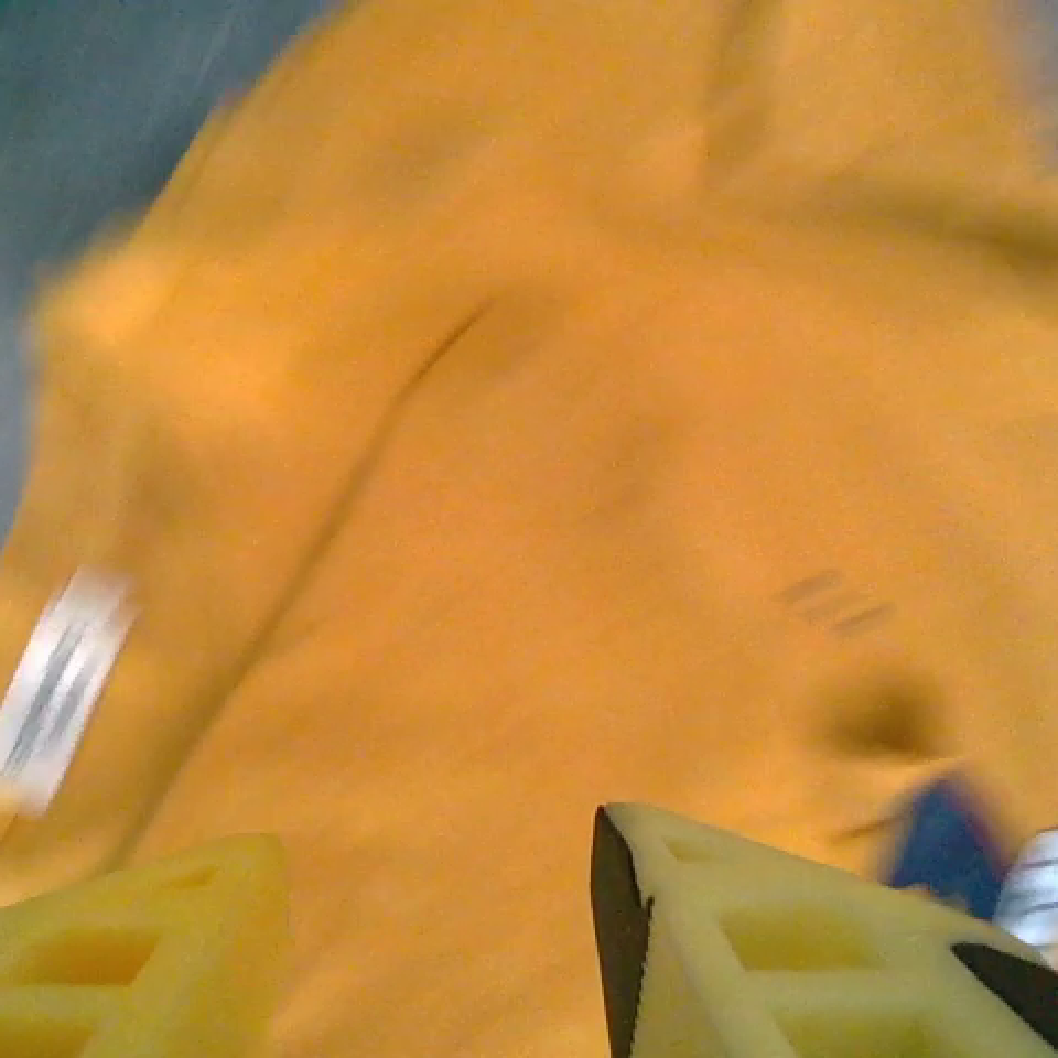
Tell me if the white sewn-in tag at pixel (71, 651) would slide into a 40 millimeters opening without touching the sides.
yes
What's the biggest dimension of the white sewn-in tag at pixel (71, 651), in mm?
51 millimeters
